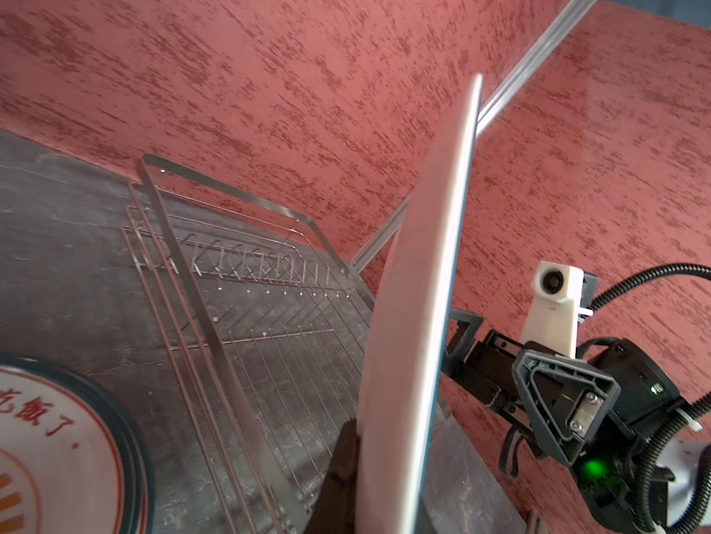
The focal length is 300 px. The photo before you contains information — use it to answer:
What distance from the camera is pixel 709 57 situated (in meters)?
0.595

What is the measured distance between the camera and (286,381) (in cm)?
40.8

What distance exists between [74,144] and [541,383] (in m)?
0.640

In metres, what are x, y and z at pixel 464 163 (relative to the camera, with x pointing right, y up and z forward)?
(0.028, 0.025, 0.076)

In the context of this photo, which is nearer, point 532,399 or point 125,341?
point 532,399

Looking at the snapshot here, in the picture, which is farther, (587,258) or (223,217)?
(587,258)

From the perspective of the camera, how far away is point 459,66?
2.266 feet

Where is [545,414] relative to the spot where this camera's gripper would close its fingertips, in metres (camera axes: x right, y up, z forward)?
(0.126, -0.043, 0.103)

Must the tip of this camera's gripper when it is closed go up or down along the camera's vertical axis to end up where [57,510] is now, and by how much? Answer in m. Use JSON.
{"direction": "down", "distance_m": 0.085}

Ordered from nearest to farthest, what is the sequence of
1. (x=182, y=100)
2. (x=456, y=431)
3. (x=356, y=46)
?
(x=182, y=100), (x=356, y=46), (x=456, y=431)

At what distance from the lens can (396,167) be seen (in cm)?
81.5

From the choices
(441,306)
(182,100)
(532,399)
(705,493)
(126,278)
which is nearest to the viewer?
(441,306)

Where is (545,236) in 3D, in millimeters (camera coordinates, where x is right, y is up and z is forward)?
(467, 70, 715)

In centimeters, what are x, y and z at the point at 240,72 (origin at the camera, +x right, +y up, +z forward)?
(-18.2, 28.8, 48.3)

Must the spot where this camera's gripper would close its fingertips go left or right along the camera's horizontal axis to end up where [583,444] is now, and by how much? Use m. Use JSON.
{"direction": "right", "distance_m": 0.150}

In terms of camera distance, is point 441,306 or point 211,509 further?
point 211,509

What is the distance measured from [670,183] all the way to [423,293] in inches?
33.45

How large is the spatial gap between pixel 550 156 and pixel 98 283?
91.4 centimetres

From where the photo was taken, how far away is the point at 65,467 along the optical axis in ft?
0.654

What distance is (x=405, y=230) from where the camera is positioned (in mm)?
89

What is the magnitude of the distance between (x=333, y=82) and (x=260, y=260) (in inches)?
13.52

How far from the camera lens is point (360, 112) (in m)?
0.642

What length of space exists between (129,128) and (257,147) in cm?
19.3

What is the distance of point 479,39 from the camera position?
671 millimetres

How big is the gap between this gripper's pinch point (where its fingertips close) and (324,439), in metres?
0.326

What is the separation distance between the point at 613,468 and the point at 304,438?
310mm

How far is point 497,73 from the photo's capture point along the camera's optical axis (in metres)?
0.778
